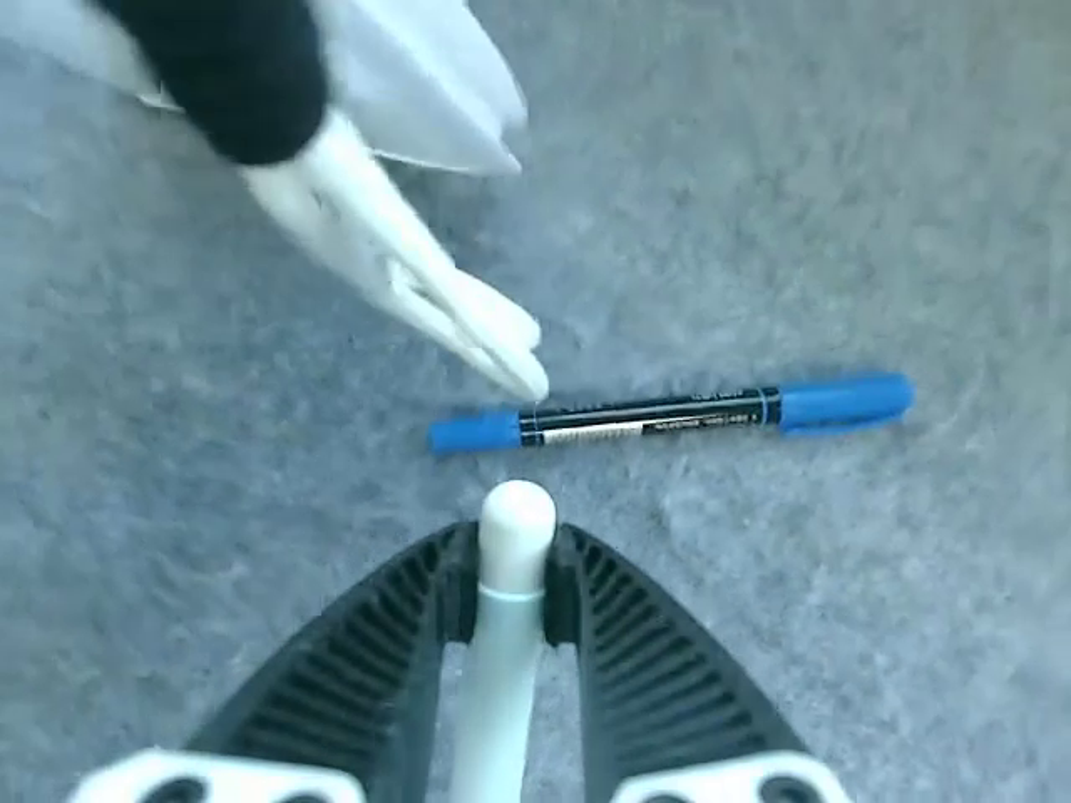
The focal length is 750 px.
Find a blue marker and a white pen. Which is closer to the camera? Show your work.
Blue marker: at (670, 414), depth ≈ 21.8 cm
White pen: at (516, 517), depth ≈ 12.3 cm
Depths: 12.3 < 21.8
Closer to the camera: white pen
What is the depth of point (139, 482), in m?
0.21
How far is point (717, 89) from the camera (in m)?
0.25
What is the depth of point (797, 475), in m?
0.23
